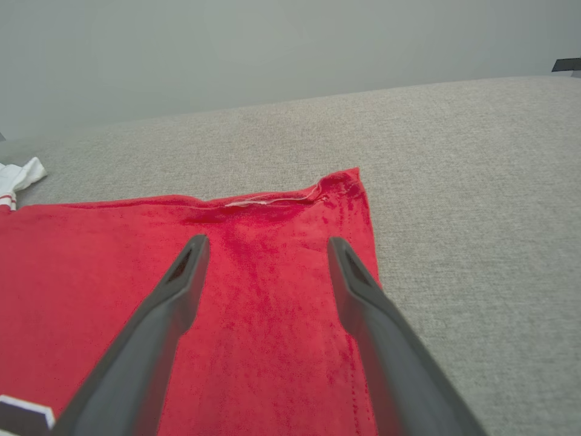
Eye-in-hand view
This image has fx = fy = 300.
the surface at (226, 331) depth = 5.6 in
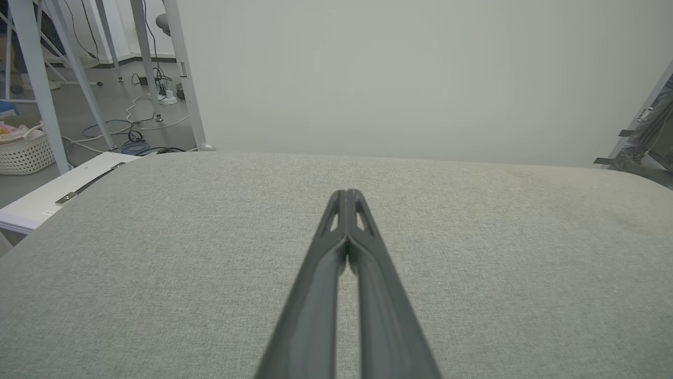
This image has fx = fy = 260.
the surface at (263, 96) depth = 25.3 in
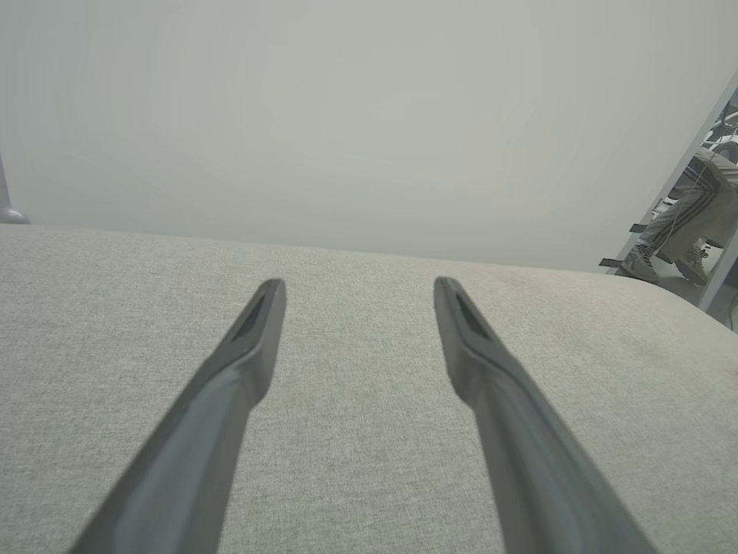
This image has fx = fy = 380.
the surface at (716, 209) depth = 45.8 in
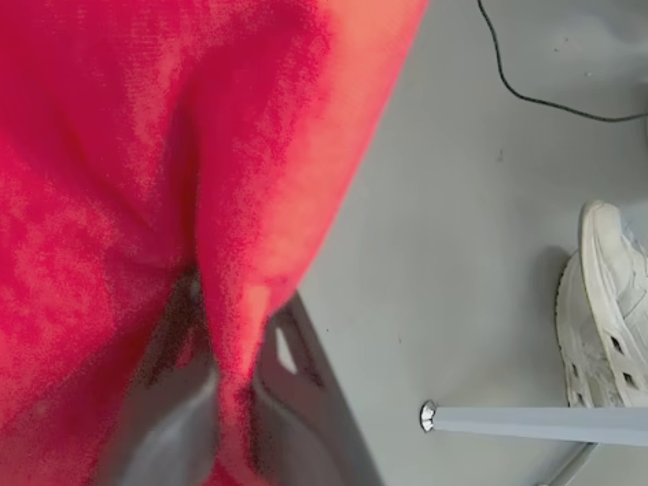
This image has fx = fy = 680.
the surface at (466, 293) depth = 38.8 in
